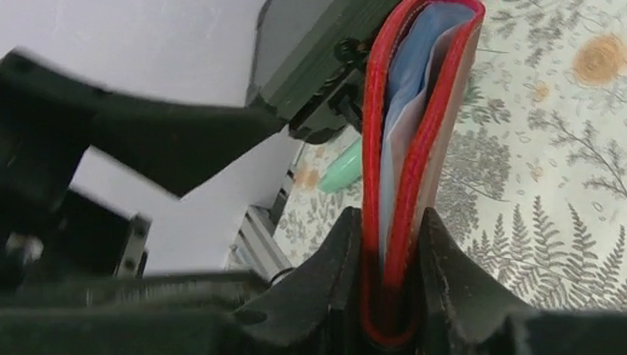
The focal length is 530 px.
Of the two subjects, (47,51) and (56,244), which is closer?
(56,244)

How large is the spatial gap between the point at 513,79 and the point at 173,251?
586 millimetres

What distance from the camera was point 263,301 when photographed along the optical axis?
0.283 ft

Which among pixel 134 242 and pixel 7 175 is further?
pixel 134 242

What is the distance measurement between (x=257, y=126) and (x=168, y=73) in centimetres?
51.8

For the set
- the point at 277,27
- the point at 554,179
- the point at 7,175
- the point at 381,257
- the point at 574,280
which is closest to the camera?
the point at 381,257

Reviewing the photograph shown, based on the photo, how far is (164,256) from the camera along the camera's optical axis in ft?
2.719

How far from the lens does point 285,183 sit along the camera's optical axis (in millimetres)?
799

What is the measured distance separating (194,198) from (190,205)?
0.012 metres

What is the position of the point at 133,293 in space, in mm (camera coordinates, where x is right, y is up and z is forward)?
(-56, -37, 179)

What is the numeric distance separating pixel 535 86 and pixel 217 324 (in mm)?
418

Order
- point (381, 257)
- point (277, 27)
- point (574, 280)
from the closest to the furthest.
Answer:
point (381, 257) → point (574, 280) → point (277, 27)

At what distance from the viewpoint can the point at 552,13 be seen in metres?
0.402

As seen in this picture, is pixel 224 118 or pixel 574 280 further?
pixel 574 280

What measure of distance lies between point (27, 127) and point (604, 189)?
1.089 ft

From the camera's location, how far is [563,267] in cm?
34.6

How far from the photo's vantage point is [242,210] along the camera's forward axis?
0.846m

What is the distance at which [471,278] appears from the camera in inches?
3.52

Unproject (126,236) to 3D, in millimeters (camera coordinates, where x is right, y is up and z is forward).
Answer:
(-89, -28, 270)

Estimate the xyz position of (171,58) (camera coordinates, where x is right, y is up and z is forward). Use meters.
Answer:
(-0.185, 0.158, 0.723)

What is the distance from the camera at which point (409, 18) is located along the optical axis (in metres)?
0.125

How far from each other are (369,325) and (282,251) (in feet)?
2.019

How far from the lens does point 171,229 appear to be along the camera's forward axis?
2.676 ft
